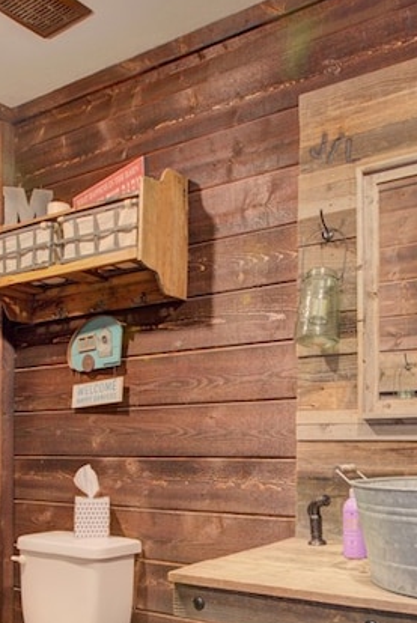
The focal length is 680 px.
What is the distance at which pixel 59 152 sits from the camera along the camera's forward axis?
2.72 metres

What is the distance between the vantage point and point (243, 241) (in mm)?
2157

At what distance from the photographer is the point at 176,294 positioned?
220 cm

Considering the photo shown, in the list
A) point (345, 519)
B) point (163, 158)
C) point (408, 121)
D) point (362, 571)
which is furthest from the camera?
point (163, 158)

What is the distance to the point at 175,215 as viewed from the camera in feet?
7.34

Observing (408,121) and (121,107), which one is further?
(121,107)

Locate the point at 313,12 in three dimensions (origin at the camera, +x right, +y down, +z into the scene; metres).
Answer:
(0.30, -0.83, 2.16)

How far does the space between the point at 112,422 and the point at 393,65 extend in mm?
1367

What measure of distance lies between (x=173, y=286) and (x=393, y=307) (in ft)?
2.34

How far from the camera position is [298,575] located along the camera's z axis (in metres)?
1.25

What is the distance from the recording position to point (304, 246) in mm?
2006

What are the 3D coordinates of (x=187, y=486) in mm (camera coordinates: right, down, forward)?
(-67, 565, 2104)

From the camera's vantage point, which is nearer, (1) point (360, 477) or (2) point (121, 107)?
(1) point (360, 477)

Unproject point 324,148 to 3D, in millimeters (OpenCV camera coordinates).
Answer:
(325, -439, 2036)

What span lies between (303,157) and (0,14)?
3.42ft

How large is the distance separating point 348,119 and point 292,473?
0.99m

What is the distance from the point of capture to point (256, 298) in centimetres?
209

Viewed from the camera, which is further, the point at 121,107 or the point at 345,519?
the point at 121,107

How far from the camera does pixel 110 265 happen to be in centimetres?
219

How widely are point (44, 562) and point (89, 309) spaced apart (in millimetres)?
900

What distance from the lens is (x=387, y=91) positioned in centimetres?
196

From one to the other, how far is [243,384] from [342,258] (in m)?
0.46

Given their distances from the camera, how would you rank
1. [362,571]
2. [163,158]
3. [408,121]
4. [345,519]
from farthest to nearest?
[163,158], [408,121], [345,519], [362,571]
